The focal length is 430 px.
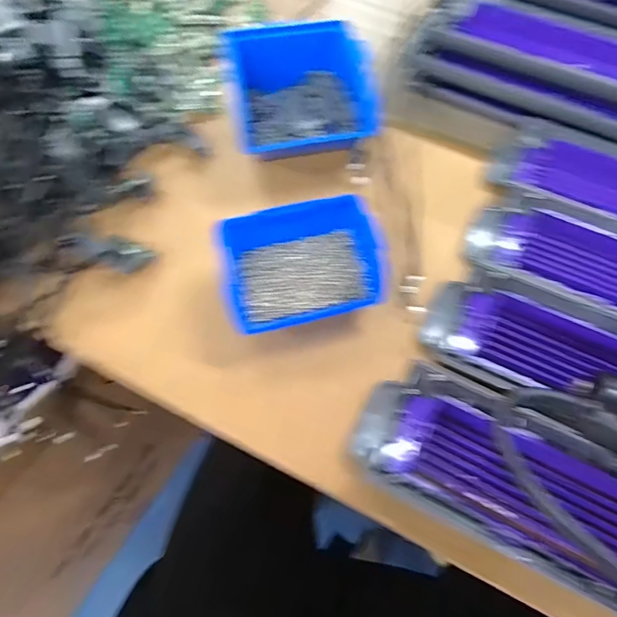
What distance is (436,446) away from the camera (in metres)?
0.28

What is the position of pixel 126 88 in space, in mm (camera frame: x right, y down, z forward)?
(-165, -203, 402)

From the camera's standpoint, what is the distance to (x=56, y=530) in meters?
0.68

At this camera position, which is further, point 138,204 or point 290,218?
point 138,204

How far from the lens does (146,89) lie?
41.6 cm

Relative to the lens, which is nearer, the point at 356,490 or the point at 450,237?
the point at 356,490

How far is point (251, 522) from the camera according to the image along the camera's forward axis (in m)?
0.58

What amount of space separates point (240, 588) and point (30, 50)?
60.2cm

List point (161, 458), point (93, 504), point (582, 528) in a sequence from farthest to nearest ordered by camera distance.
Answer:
point (161, 458), point (93, 504), point (582, 528)

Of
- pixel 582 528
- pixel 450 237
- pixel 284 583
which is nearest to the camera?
pixel 582 528

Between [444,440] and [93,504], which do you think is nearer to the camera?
[444,440]

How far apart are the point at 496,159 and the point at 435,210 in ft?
0.27

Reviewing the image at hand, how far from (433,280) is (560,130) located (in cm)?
20.1

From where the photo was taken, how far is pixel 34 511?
0.63 metres

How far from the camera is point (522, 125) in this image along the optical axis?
0.38 metres

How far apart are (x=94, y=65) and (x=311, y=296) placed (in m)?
0.29

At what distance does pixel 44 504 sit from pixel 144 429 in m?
0.17

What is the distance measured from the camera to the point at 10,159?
0.35m

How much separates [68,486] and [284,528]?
31.5 cm

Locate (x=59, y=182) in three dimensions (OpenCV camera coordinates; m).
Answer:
(-0.194, -0.100, 0.354)

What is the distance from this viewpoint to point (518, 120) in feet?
1.25

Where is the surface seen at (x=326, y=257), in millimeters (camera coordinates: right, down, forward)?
(15, -41, 335)

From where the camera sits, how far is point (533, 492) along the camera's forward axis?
10.32 inches
